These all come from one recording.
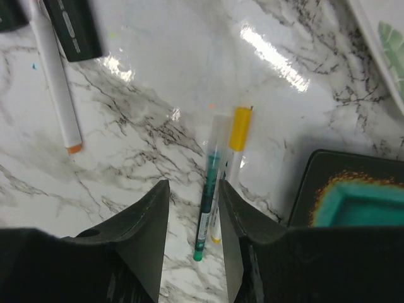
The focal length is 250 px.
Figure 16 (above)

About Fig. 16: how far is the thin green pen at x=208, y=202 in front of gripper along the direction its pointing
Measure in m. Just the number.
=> 0.020
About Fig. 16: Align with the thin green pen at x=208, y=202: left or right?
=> right
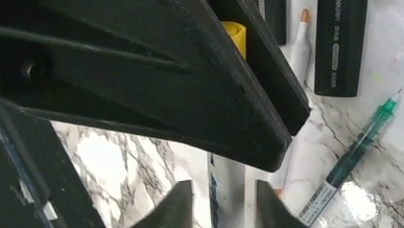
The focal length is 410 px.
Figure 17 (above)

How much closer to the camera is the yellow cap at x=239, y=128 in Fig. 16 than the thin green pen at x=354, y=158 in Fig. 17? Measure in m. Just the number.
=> 0.049
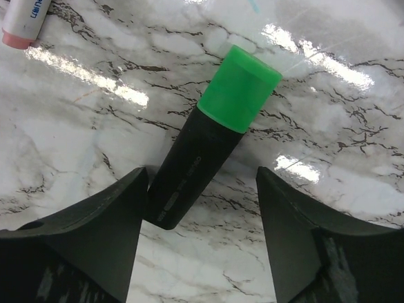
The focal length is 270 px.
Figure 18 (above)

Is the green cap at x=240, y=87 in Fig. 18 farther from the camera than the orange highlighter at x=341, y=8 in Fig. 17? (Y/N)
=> N.
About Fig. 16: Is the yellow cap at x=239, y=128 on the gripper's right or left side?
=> right
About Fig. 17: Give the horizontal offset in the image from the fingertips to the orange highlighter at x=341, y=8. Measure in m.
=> 0.060 to the right
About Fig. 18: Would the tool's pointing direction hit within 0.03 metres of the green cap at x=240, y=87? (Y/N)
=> N.
